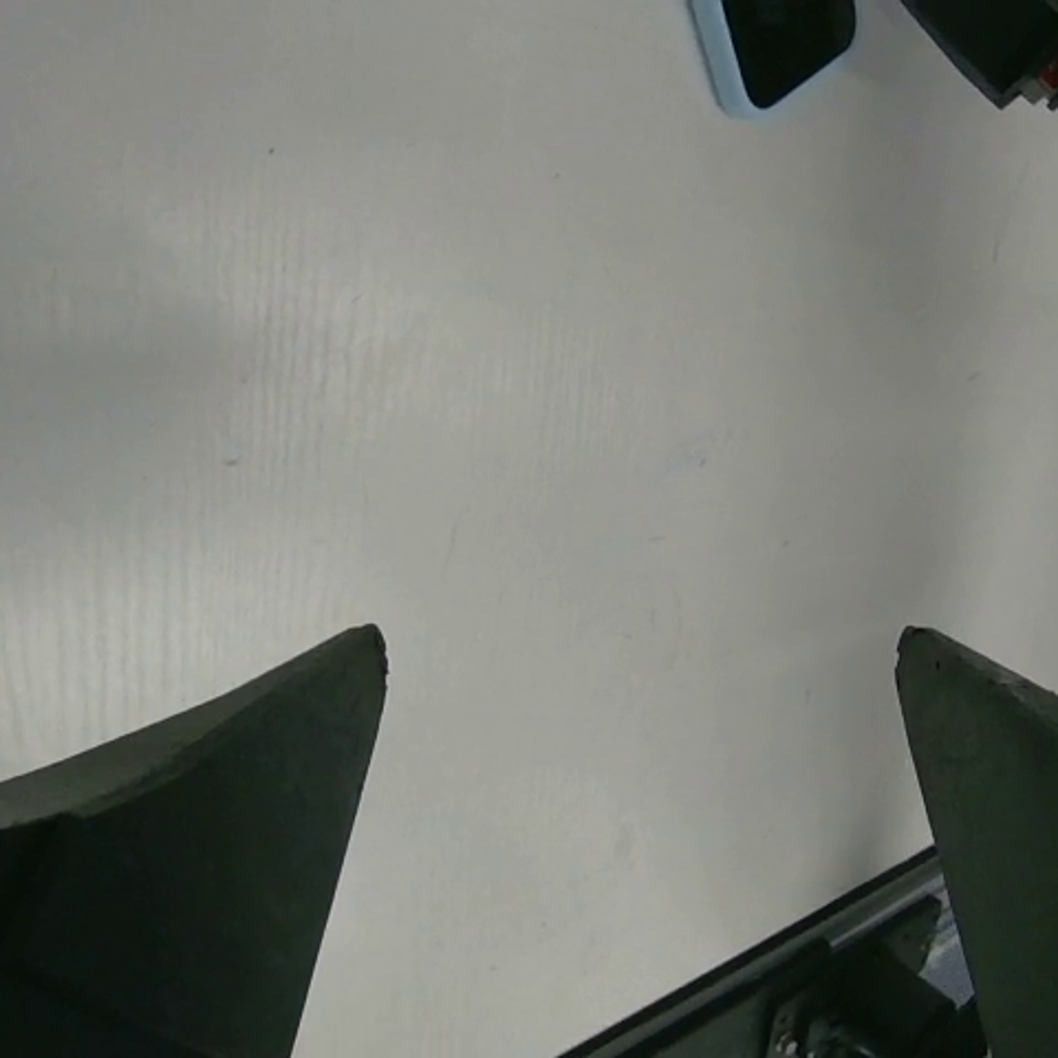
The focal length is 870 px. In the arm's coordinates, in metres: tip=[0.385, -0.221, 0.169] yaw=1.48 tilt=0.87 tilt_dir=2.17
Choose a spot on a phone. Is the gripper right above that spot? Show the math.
Phone: pixel (763, 45)
Where the gripper would land: (302, 461)
Gap right in the picture ≈ 0.172 m
Gap up in the picture ≈ 0.121 m
Picture right, in the arm's axes = (cos(yaw), sin(yaw)) = (cos(1.48), sin(1.48)) = (0.091, 0.996)
Picture up, in the arm's axes = (-sin(yaw), cos(yaw)) = (-0.996, 0.091)
Move = gap right * picture right + gap up * picture up = 0.172 * (0.091, 0.996) + 0.121 * (-0.996, 0.091) = (-0.105, 0.182) m
Target = tip + move = (0.385, -0.221) + (-0.105, 0.182) = (0.280, -0.039) m
Distance to move = sqrt((-0.105)^2 + 0.182^2) = 0.210 m
Lined up (within 0.02 m)? 0.210 >= 0.02, so no
